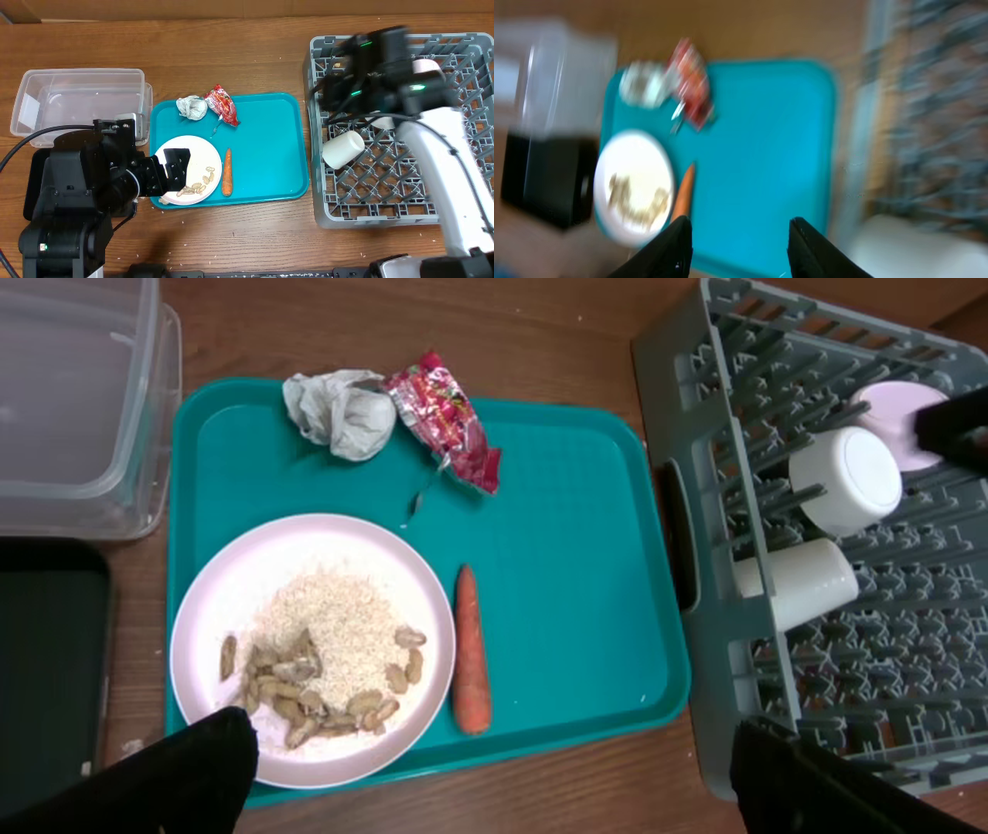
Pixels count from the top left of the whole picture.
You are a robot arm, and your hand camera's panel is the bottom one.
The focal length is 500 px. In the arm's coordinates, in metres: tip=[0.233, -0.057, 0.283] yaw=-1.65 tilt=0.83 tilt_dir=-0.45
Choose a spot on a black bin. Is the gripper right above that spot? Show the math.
Black bin: at (45, 663)
Where the gripper would land: (341, 716)
Error right in the picture ~ -0.177 m
Error up in the picture ~ 0.028 m
Picture right, in the arm's axes = (cos(yaw), sin(yaw)) = (cos(-1.65), sin(-1.65)) = (-0.079, -0.997)
Picture up, in the arm's axes = (-sin(yaw), cos(yaw)) = (0.997, -0.079)
Move = error right * picture right + error up * picture up = -0.177 * (-0.079, -0.997) + 0.028 * (0.997, -0.079) = (0.042, 0.174) m
Goal = tip + move = (0.233, -0.057) + (0.042, 0.174) = (0.275, 0.117) m
Length of the move = sqrt(0.042**2 + 0.174**2) = 0.179 m
Lined up (within 0.02 m)? 0.179 >= 0.02, so no
